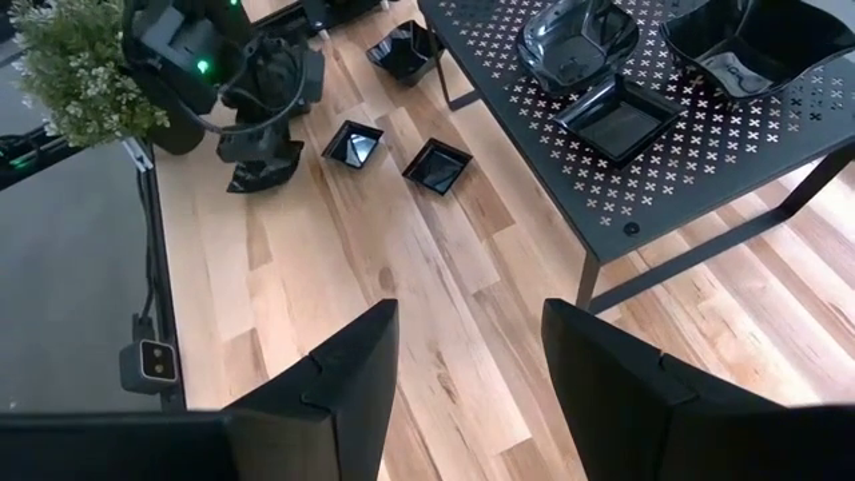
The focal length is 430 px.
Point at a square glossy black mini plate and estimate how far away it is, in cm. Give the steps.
Position in the image: (434, 169)
Endpoints: (426, 186), (447, 145)
Apparent size = √((447 - 426)² + (186 - 145)²) = 46 px
Real size ≈ 5.6 cm
Distance = focal length · real size / apparent size = 430 · 5.6 / 46 = 52.3 cm
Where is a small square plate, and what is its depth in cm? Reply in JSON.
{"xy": [352, 146], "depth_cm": 55.2}
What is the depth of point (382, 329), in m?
0.085
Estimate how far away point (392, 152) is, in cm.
54.9
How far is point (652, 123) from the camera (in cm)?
30.5
